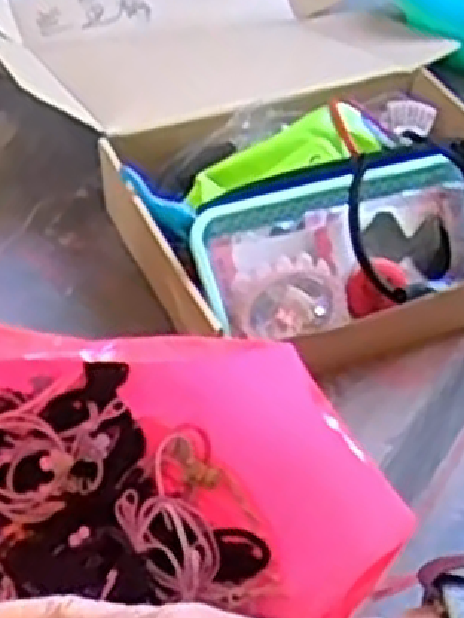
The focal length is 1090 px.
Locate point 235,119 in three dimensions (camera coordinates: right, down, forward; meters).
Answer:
(0.004, -0.172, 1.012)

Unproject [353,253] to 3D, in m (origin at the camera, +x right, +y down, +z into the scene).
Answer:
(0.097, -0.044, 0.876)

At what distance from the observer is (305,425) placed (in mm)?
584

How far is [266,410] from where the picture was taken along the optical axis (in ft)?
1.937

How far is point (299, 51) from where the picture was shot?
1.263m

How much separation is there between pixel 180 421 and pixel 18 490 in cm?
10.5

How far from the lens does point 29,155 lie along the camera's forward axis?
1100 mm

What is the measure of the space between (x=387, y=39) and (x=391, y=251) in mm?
413

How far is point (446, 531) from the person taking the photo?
0.998m

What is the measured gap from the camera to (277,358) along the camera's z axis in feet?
1.866

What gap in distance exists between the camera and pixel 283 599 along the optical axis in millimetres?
632

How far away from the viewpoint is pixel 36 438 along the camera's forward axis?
65.1 cm

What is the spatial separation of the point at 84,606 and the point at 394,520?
25.4cm

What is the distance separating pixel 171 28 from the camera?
50.88 inches

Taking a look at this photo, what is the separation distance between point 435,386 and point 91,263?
0.324 m

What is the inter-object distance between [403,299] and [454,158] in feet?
0.449

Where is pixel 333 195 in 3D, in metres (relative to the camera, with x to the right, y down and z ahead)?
(0.083, -0.092, 0.889)
